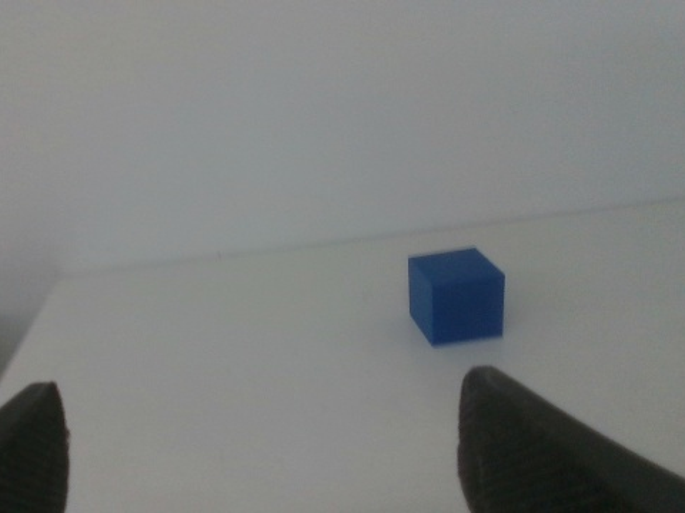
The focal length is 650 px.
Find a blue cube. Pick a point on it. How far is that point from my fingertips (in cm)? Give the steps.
Where the fingertips would meet: at (269, 424), depth ≈ 11.9 cm
Blue cube: at (455, 278), depth ≈ 42.6 cm
Forward = object depth - fingertip depth = 42.6 - 11.9 = 30.7 cm
Right of the fingertips ≈ 13.3 cm
Down from the fingertips ≈ -1.6 cm
Distance = √(forward² + right² + down²) = √(30.7² + 13.3² + (-1.6)²) = 33.5 cm
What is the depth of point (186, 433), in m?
0.392
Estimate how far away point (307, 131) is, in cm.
58.5
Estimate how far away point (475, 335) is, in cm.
44.1
